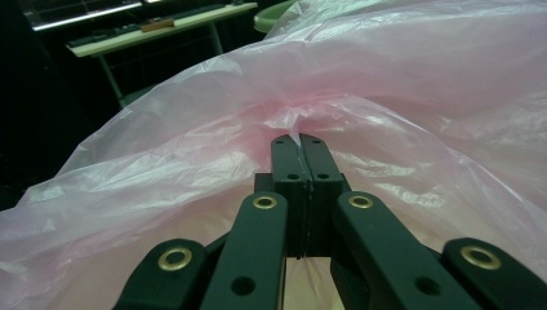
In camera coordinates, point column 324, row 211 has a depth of 0.08 m.
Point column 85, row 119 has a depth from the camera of 1.40 m.
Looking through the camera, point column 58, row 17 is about 1.43 m away.
